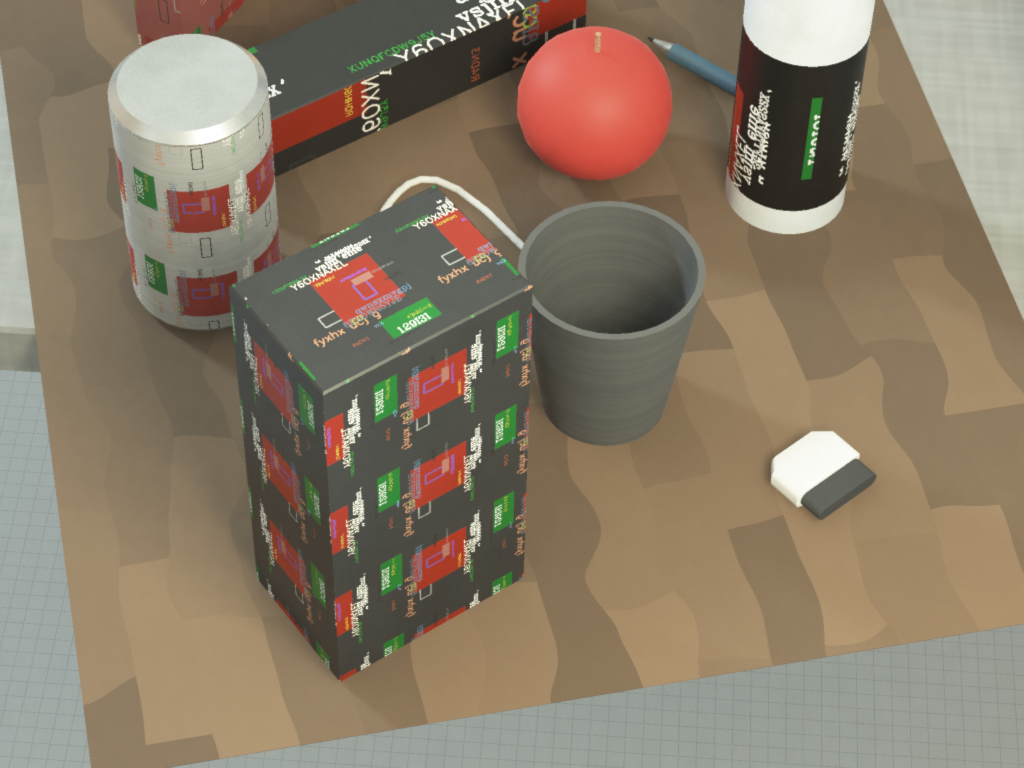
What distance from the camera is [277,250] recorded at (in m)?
1.188

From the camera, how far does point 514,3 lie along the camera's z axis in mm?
1276

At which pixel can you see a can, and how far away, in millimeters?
(194, 174), 1113 millimeters

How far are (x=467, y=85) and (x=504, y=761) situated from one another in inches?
27.21

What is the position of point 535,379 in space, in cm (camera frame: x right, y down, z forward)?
(1.0, -0.2, 117.7)

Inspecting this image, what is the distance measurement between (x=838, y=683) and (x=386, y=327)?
39.60 inches

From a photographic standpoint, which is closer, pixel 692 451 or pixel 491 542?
pixel 491 542

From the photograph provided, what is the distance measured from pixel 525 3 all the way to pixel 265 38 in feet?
0.432

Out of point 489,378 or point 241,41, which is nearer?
point 489,378

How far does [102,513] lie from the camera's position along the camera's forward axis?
1126 millimetres

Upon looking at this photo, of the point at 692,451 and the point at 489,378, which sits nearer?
the point at 489,378

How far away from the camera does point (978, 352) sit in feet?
3.906

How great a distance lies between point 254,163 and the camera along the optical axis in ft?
3.700

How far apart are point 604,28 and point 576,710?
755mm

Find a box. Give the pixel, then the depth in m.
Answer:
(385, 427), 0.974 m

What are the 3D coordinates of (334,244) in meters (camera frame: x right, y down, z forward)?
(-0.064, -0.051, 0.982)

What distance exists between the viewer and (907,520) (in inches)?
44.49

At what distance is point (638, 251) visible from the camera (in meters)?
1.143

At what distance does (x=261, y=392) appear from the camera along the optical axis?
0.992m
